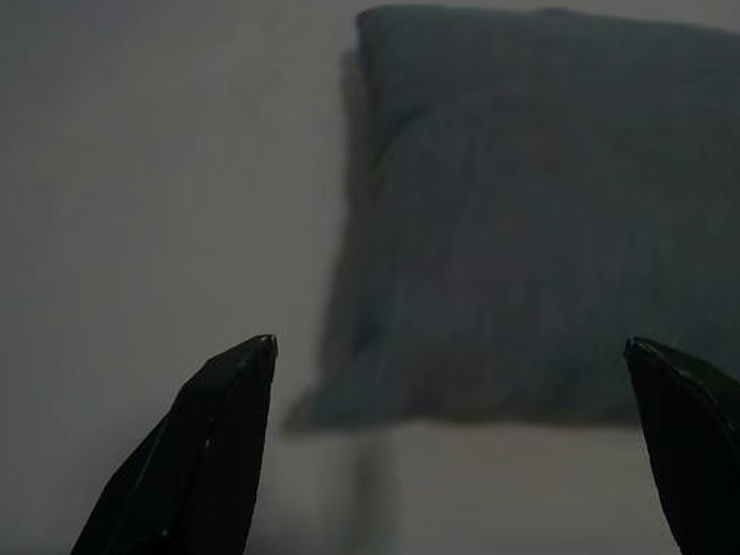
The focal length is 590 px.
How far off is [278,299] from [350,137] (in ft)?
0.437

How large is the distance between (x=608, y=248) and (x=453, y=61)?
12.6cm

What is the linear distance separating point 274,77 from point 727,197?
0.322 meters

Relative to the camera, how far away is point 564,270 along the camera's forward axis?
8.28 inches

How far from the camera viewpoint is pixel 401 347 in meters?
0.207

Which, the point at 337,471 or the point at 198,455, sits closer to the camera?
the point at 198,455

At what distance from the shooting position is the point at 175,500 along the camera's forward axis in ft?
0.231

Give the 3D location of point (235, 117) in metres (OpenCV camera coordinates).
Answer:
(-0.093, -0.111, 0.416)

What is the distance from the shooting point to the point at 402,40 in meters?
0.314

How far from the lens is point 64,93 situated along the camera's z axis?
0.436 metres

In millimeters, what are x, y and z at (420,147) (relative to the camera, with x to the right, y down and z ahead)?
(21, -54, 250)

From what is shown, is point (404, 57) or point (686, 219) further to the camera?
point (404, 57)

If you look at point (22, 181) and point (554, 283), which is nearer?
point (554, 283)

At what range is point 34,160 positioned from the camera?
0.399 meters

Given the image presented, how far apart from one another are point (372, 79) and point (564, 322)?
0.173 meters

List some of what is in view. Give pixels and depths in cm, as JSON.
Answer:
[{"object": "pillow", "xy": [593, 211], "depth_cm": 22.0}]

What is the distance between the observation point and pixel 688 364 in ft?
0.309

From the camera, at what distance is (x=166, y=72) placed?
1.461 ft
